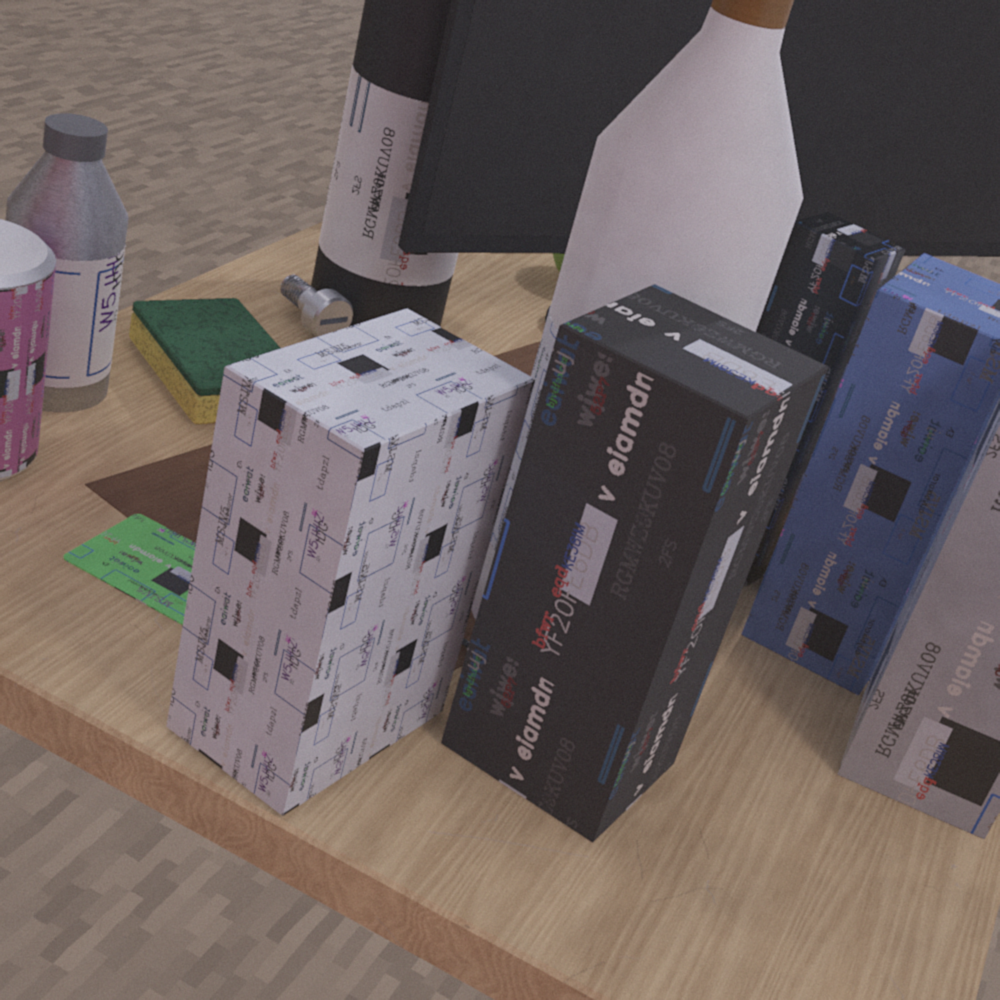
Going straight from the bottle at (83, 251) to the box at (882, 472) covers 40.0 cm.
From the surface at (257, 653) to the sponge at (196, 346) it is 32.0 cm.
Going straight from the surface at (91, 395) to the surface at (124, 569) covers 14.8 cm.
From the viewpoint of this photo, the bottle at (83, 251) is 75.0 cm away.
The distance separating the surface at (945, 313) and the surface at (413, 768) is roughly 30.2 cm.
